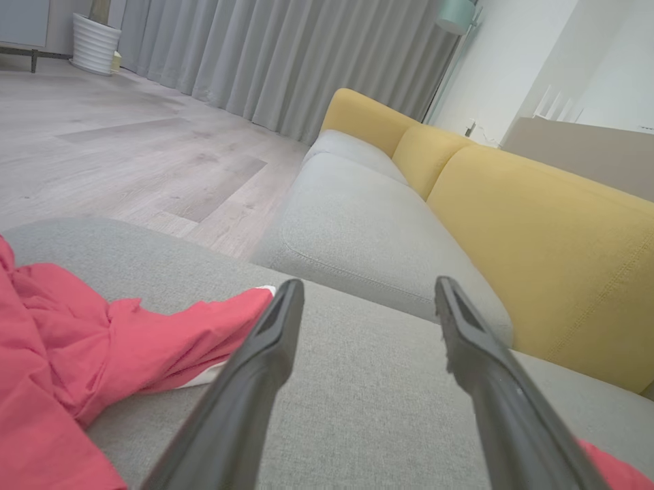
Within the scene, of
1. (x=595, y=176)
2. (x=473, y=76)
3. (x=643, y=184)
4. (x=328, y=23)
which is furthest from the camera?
(x=328, y=23)

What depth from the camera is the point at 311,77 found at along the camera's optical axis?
3477 mm

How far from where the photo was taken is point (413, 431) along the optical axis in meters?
0.26

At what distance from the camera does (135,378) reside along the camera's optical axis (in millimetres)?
202

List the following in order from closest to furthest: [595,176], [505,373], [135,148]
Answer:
[505,373] < [595,176] < [135,148]

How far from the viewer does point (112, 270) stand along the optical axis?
337 millimetres

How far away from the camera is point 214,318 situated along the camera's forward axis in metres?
0.26

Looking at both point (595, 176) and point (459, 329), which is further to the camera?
point (595, 176)

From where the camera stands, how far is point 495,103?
6.514 ft

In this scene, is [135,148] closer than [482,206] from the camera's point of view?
No

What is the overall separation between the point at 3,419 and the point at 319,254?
476mm

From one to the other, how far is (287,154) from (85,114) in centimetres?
137.4

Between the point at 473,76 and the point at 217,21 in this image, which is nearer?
the point at 473,76

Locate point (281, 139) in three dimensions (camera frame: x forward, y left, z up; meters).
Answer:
(3.374, 0.439, 1.027)

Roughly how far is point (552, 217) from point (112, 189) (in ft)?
4.62

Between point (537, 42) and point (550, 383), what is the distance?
206.0 centimetres

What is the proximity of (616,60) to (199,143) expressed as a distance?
2.32 metres

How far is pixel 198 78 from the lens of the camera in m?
3.52

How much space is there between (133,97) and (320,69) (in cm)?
173.7

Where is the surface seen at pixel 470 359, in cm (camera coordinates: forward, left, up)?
(7.3, -3.3, -2.7)

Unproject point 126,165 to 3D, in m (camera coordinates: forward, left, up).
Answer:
(1.494, 0.835, 0.334)

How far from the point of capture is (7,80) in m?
1.89

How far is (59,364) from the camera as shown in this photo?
0.20 meters
